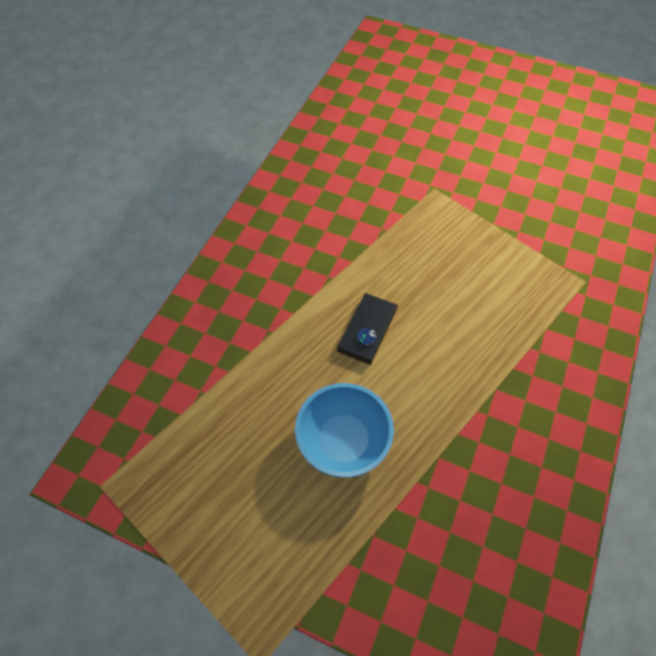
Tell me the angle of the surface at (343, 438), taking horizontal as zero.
0 deg

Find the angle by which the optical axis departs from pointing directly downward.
31 deg

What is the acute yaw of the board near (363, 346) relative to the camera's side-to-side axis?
65 deg

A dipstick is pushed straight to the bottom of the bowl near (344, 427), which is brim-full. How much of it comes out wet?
1.4 inches

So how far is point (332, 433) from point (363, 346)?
4.9 inches

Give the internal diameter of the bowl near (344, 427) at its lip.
4.1 inches

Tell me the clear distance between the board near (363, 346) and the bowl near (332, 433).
2.2 inches

